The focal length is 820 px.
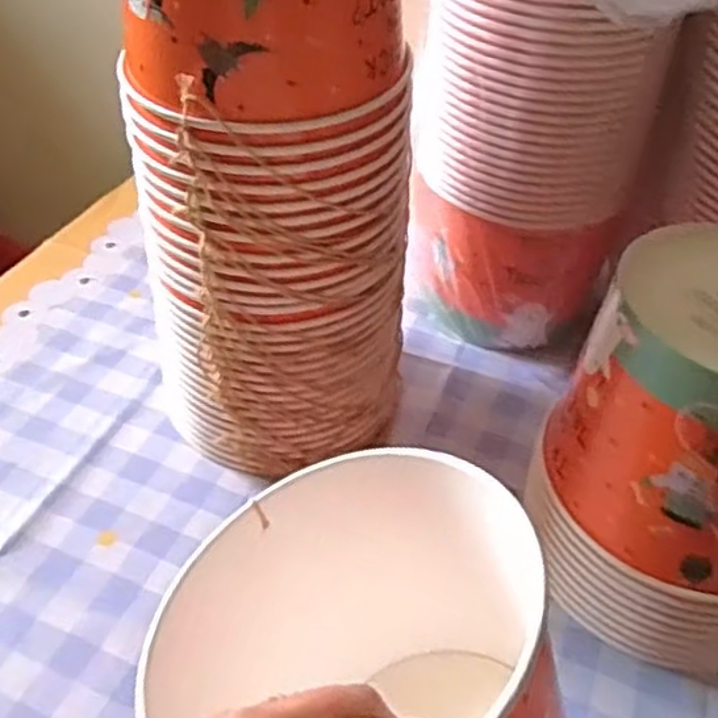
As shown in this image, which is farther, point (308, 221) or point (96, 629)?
point (96, 629)

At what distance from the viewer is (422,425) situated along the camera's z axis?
0.616 meters

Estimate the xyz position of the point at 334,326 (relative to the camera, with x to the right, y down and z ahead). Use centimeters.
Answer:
(-1.5, -2.0, 49.9)

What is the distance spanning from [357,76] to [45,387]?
366 mm

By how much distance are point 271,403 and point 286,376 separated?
0.078ft

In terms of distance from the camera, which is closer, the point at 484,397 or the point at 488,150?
the point at 488,150

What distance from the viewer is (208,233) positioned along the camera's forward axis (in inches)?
17.35

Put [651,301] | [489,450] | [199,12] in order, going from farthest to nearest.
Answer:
[489,450] > [651,301] > [199,12]

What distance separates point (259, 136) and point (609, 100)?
0.236 meters

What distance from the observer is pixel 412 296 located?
0.700m

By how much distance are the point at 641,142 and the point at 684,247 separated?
120mm

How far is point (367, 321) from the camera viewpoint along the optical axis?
0.516m

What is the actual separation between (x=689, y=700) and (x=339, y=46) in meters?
0.395

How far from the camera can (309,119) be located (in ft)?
1.341

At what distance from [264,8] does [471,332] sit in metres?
0.362

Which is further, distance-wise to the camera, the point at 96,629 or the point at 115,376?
the point at 115,376

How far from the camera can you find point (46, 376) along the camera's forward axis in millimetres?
639

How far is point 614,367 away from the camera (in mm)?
418

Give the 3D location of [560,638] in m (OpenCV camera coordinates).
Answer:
(0.117, 0.159, 0.500)

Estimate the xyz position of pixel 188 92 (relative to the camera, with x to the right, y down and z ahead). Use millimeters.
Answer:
(-83, -130, 389)

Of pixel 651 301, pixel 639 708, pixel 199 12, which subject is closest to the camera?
pixel 199 12

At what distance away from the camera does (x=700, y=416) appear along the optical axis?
38.6 centimetres

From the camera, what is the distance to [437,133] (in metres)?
0.572
